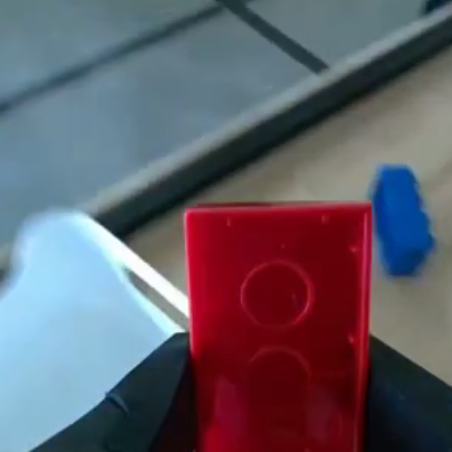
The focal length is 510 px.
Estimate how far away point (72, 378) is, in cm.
27.6
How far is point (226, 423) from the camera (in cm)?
8.9
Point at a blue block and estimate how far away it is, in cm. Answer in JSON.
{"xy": [403, 235], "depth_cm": 29.4}
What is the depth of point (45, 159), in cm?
159.9
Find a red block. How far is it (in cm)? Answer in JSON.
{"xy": [278, 255], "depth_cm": 8.4}
